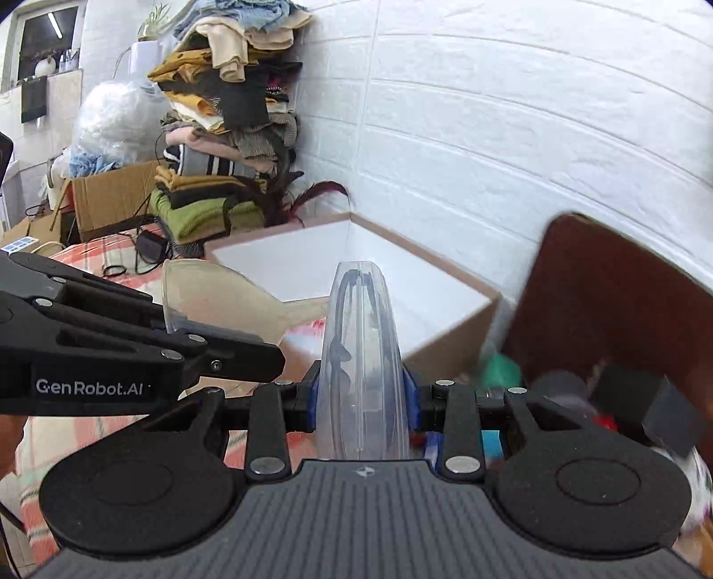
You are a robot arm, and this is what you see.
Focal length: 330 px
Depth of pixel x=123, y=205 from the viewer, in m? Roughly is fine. Roughly 0.75 m
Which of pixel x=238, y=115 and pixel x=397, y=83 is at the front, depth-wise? Pixel x=397, y=83
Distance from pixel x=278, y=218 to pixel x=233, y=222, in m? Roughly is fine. Roughly 0.09 m
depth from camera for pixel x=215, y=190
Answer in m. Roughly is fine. Roughly 0.58 m
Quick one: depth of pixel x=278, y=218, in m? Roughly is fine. Roughly 0.56 m
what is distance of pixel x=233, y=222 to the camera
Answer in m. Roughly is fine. Roughly 0.58 m
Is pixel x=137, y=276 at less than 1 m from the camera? Yes
